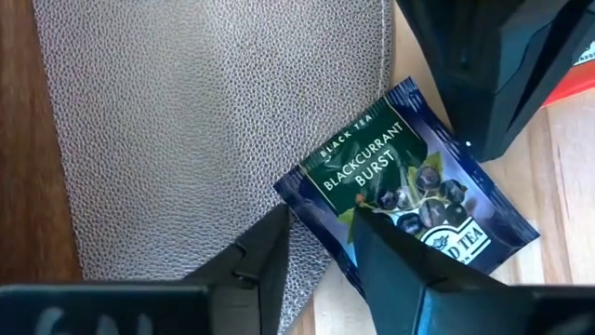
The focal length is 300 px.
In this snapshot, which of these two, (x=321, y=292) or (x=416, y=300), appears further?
(x=321, y=292)

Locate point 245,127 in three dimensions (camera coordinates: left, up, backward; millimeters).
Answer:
(16, 13, -92)

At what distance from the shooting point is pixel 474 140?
99mm

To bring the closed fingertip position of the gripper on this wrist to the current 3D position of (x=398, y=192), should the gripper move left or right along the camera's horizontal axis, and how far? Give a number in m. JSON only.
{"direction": "right", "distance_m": 0.023}

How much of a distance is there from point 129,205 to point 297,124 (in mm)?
57

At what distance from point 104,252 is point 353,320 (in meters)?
0.078

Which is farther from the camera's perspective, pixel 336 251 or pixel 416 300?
pixel 336 251

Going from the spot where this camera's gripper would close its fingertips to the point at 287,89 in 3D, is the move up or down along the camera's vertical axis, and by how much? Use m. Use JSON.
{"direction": "up", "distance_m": 0.046}

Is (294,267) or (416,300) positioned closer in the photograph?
(416,300)

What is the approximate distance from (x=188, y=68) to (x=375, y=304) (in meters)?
0.094

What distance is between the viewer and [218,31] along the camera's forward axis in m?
0.101

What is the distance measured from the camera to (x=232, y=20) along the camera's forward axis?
0.334 ft

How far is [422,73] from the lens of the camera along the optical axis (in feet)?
0.342

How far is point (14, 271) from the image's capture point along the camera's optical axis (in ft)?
0.267

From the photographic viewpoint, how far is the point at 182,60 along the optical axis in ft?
0.327

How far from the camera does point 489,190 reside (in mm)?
101

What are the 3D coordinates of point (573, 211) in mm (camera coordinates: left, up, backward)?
(-93, -14, -102)

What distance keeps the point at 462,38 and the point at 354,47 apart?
0.116ft

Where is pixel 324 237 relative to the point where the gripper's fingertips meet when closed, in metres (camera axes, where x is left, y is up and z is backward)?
(0.002, -0.003, 0.011)

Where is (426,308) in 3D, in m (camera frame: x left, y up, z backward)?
(-0.025, -0.028, -0.060)

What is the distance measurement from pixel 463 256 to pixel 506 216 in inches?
0.80

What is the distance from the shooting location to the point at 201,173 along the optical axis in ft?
0.291

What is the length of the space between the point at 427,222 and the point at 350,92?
0.050 metres

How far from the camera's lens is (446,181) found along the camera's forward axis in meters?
0.101

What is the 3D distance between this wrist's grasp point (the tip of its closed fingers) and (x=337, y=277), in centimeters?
2.0
